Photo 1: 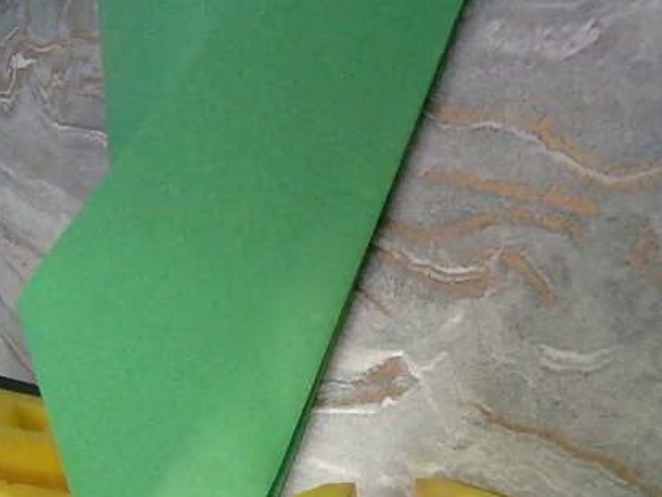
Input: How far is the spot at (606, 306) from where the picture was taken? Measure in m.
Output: I'd estimate 0.068 metres.
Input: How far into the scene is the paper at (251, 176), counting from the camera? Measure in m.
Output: I'd estimate 0.101 metres.
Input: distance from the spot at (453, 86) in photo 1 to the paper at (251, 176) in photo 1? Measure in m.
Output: About 0.037 metres apart.
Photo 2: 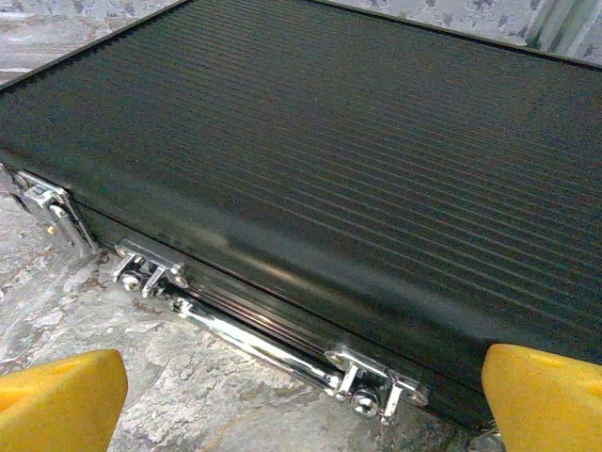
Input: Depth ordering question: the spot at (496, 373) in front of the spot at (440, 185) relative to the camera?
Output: yes
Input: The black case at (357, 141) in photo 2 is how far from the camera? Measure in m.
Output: The camera is 0.145 metres from the black case at (357, 141) in photo 2.
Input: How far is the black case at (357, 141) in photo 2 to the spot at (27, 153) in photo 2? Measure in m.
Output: approx 0.127 metres
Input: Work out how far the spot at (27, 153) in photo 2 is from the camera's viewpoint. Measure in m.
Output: The spot at (27, 153) in photo 2 sits about 0.138 metres away.
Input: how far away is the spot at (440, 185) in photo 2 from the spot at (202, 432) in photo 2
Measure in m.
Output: Just about 0.128 metres.
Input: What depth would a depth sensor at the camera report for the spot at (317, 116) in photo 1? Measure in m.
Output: I'd say 0.090 metres.
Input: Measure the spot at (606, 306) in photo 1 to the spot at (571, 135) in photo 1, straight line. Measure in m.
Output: 0.019 metres
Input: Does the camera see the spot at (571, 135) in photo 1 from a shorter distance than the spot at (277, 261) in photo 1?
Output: yes
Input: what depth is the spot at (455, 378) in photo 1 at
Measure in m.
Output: Roughly 0.084 metres from the viewpoint.
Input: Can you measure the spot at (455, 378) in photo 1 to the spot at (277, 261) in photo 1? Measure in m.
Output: About 0.034 metres, straight-line.
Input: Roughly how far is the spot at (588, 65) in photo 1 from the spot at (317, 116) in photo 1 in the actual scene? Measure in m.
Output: I get 0.039 metres.
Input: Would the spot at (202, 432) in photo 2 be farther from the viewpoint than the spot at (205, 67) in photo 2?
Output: no
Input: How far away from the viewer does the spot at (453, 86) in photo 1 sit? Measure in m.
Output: About 0.077 metres.
